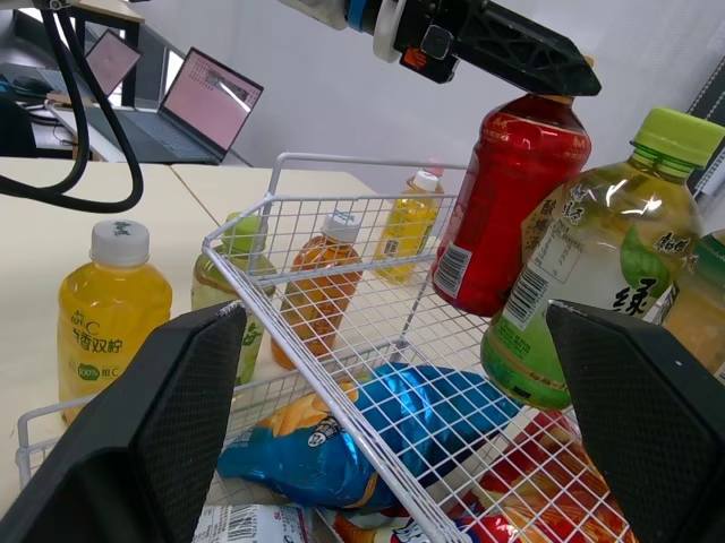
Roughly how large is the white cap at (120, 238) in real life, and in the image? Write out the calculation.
True span ≈ 2.9 cm
Opposite edges: (120, 218), (120, 266)
Apparent span = 266 - 218 = 48 px
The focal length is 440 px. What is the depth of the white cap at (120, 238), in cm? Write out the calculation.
Distance from the camera = focal length × true span / apparent span = 440 × 2.9 / 48 = 26.6 cm
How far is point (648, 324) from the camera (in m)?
0.079
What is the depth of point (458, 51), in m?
0.222
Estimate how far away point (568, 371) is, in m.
0.096
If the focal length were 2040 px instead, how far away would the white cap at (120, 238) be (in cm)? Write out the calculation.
Distance from the camera = focal length × true span / apparent span = 2040 × 2.9 / 48 = 123.2 cm
